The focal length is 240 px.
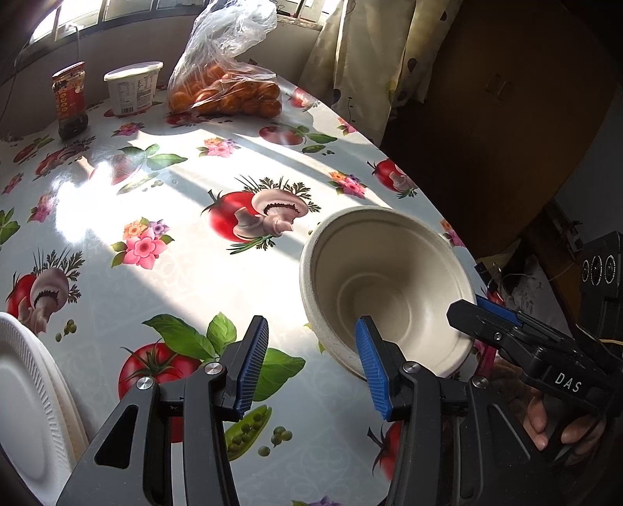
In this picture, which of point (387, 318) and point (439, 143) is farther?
point (439, 143)

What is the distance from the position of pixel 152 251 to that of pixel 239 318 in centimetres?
9.3

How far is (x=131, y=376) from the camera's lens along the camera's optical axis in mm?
110

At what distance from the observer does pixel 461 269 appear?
156mm

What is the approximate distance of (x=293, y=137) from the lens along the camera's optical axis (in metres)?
0.335

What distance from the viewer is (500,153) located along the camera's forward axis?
0.595 metres

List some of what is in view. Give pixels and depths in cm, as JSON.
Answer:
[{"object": "floral-clothed bench", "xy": [156, 218], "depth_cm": 18.3}]

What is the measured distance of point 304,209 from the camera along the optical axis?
24.4 cm

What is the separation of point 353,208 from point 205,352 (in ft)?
0.463

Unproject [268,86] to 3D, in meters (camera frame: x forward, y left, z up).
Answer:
(0.323, 0.071, 0.295)

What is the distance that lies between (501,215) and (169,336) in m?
1.012

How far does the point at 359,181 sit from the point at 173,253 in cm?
24.9

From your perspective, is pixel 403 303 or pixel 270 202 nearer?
pixel 403 303

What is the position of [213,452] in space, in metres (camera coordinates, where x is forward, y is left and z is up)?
(0.042, 0.024, -0.048)

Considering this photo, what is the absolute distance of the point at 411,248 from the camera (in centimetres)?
17.6

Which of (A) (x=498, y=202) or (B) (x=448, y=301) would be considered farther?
(A) (x=498, y=202)

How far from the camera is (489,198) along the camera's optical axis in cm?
69.9

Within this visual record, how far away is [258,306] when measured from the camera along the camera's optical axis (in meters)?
0.170
